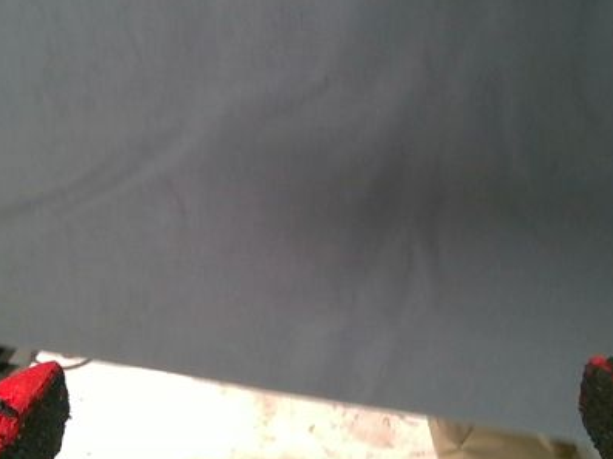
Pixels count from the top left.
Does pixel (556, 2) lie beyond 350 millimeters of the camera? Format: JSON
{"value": false}
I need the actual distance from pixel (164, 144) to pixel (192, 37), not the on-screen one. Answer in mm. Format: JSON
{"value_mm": 36}
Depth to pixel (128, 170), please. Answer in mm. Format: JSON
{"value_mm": 191}
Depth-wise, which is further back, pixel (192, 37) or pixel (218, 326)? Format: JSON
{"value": "pixel (218, 326)"}
